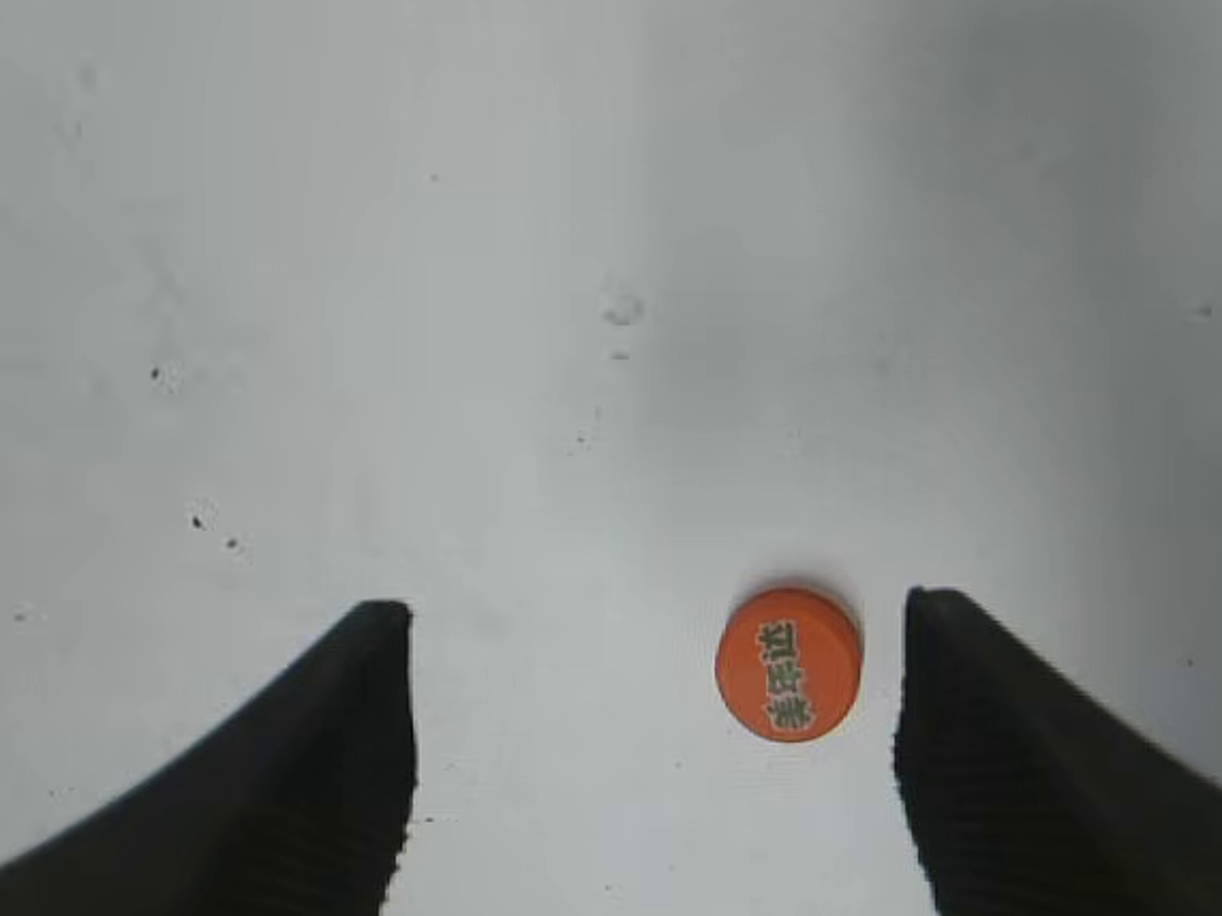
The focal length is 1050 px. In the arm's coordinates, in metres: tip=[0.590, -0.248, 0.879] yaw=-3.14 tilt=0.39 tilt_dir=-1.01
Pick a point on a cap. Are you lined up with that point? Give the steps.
Cap: pixel (788, 662)
Going straight down, the gripper lands at: (749, 535)
Gap right in the image ~ 0.009 m
Gap up in the image ~ -0.023 m
Image right, in the arm's axes = (cos(yaw), sin(yaw)) = (cos(-3.14), sin(-3.14)) = (-1.000, -0.002)
Image up, in the arm's axes = (-sin(yaw), cos(yaw)) = (0.002, -1.000)
Move = gap right * image right + gap up * image up = 0.009 * (-1.000, -0.002) + (-0.023) * (0.002, -1.000) = (-0.009, 0.023) m
Goal = tip + move = (0.590, -0.248) + (-0.009, 0.023) = (0.581, -0.225) m
Length of the move = sqrt((-0.009)**2 + 0.023**2) = 0.025 m
Lined up (within 0.02 m)? 0.025 >= 0.02, so no
